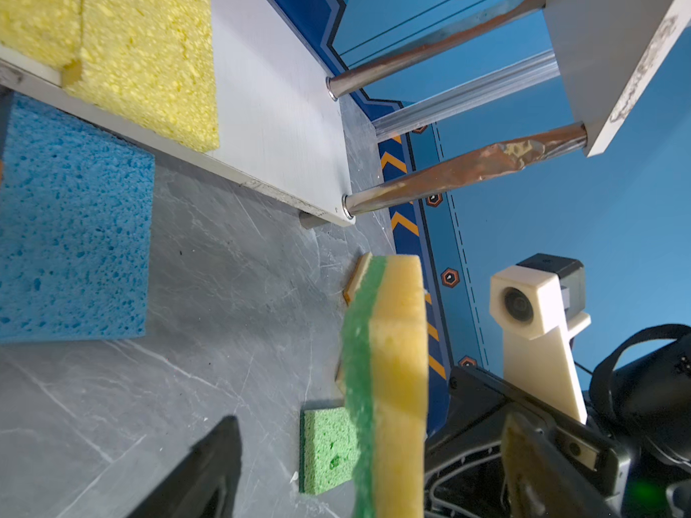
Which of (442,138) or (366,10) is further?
(442,138)

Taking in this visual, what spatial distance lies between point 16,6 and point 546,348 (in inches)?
11.13

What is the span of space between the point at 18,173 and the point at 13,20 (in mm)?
76

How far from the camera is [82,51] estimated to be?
15.5 cm

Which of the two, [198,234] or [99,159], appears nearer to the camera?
[99,159]

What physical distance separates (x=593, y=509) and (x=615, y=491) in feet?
0.477

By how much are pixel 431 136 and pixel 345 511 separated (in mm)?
778

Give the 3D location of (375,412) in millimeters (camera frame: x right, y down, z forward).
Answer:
(8, 37, 88)

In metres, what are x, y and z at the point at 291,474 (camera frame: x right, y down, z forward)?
(-0.050, 0.195, 0.343)

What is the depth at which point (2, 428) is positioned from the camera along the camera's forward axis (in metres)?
0.176

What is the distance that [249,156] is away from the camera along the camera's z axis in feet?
0.880

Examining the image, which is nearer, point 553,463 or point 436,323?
point 553,463

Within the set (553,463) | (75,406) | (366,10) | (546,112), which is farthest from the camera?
(546,112)

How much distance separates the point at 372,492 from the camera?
93 millimetres

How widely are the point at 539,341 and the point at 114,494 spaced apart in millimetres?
257

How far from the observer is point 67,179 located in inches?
7.98

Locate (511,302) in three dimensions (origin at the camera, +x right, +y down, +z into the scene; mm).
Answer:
(96, 23, 187)

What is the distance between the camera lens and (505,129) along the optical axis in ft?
2.569

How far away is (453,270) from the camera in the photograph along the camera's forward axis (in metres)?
0.811

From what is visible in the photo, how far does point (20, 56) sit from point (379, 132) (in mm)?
819

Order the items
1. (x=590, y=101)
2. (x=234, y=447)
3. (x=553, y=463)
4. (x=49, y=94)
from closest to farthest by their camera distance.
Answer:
(x=553, y=463) < (x=234, y=447) < (x=49, y=94) < (x=590, y=101)

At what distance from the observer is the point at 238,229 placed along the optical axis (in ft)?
1.110

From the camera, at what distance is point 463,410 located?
192mm
